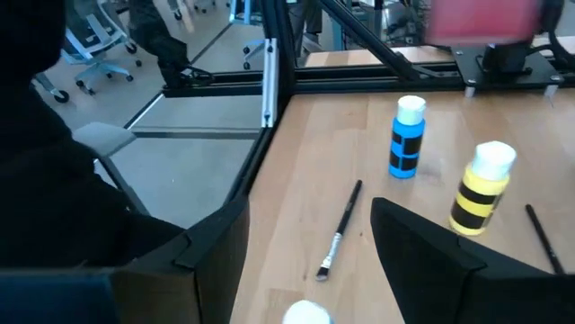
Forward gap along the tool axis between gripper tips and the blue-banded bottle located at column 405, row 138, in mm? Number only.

213

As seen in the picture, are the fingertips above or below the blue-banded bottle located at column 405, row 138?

below

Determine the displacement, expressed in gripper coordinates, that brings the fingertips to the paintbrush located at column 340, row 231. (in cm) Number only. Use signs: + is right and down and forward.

(+4.6, +12.5, +16.9)

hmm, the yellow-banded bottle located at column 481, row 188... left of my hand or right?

right

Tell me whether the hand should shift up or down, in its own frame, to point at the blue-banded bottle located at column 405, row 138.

down

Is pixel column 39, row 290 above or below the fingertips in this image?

below

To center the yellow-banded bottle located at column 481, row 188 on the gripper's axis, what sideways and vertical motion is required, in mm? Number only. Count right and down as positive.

(+155, +54)

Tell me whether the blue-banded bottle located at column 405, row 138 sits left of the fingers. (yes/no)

no

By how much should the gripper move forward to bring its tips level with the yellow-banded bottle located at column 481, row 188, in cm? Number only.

12.8

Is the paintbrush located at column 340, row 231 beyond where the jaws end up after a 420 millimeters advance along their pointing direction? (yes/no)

no

